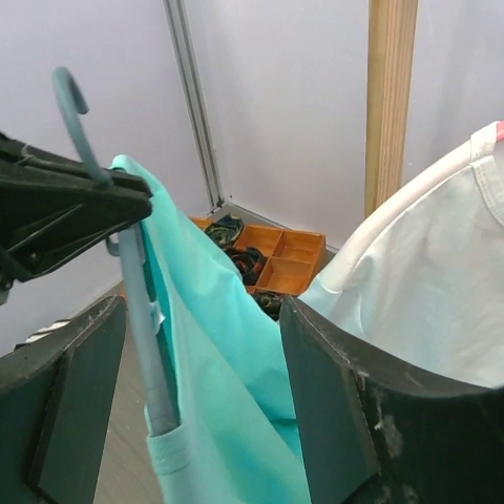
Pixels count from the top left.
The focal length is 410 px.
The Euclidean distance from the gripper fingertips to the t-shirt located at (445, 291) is 27.3 centimeters.
